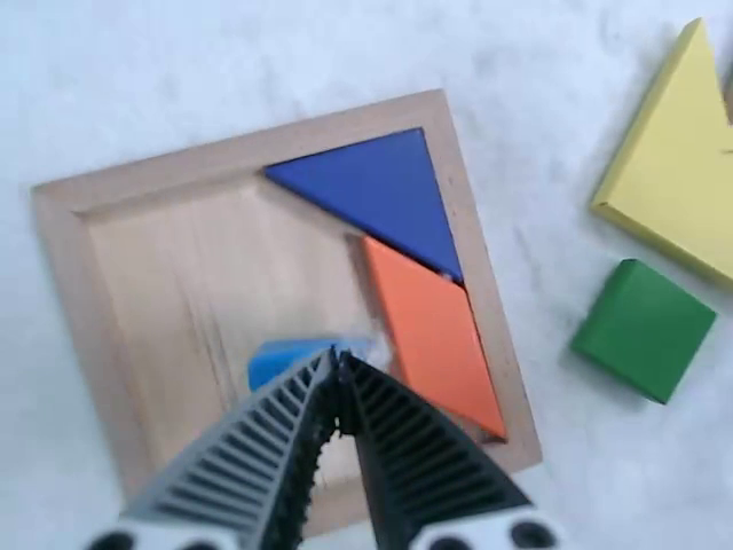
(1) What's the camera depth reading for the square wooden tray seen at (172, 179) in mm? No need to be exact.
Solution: 137
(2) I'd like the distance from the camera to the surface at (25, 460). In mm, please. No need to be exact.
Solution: 143
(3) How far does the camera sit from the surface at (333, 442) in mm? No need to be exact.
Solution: 150
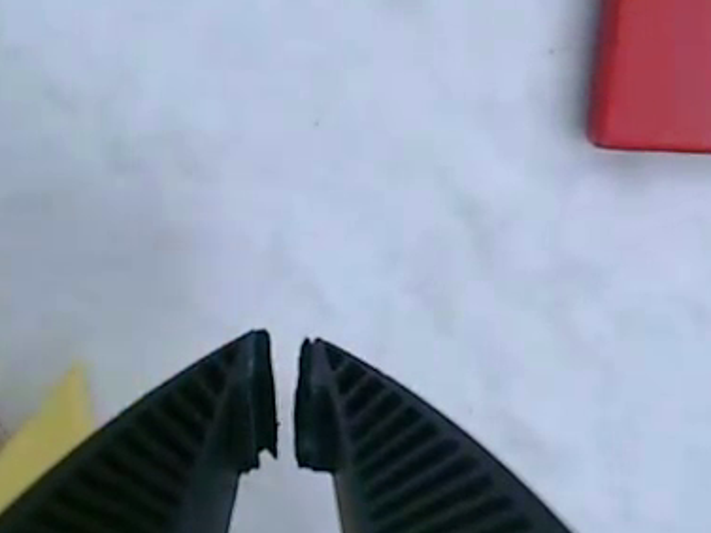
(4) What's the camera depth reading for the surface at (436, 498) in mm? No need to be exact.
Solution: 98
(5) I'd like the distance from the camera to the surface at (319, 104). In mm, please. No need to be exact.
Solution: 146
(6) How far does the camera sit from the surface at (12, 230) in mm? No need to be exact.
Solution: 159
